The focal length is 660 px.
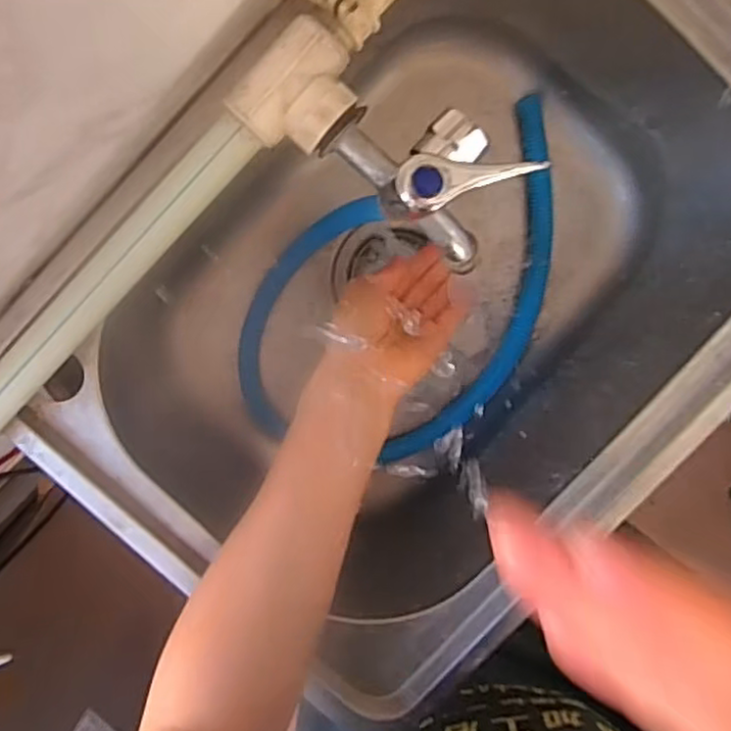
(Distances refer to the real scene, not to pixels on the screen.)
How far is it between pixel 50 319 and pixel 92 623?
834 millimetres

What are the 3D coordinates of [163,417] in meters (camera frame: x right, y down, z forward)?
(-0.173, 0.040, 0.544)

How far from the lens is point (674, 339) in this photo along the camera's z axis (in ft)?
1.455

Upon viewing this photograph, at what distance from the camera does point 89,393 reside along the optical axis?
1.251 ft

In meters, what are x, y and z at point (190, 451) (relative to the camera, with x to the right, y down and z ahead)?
(-0.152, 0.069, 0.555)

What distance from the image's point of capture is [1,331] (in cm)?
35.9

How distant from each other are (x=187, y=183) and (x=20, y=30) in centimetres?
13.7

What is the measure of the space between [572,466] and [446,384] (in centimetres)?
15.1

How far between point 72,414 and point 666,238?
1.437 ft

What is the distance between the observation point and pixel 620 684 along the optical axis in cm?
18.8

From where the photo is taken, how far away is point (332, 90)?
313 millimetres

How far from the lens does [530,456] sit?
1.544 feet

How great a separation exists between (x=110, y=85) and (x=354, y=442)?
0.220 metres

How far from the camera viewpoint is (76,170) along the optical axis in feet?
0.980

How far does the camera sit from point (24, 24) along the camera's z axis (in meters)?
0.186

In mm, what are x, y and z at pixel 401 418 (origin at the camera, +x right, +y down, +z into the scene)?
(25, 40, 559)

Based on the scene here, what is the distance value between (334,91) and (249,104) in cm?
4.2

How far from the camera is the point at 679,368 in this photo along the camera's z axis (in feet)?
1.384
